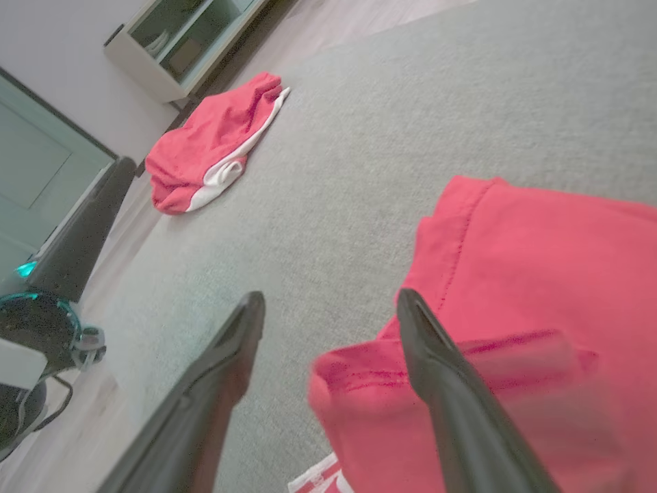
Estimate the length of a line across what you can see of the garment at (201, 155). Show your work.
Actual size: about 20.5 cm
Edge pixels: (153, 199), (281, 85)
Size in the image = sqrt((281 - 153)^2 + (199 - 85)^2) = 171 px
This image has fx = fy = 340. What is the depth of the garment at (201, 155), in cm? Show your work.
Depth = focal length * actual size / size in the image = 340 * 20.5 / 171 = 40.8 cm
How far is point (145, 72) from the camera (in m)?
1.742
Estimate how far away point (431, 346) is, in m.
0.084
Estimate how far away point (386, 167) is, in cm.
23.4
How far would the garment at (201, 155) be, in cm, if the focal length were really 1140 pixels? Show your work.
Depth = focal length * actual size / size in the image = 1140 * 20.5 / 171 = 136.7 cm
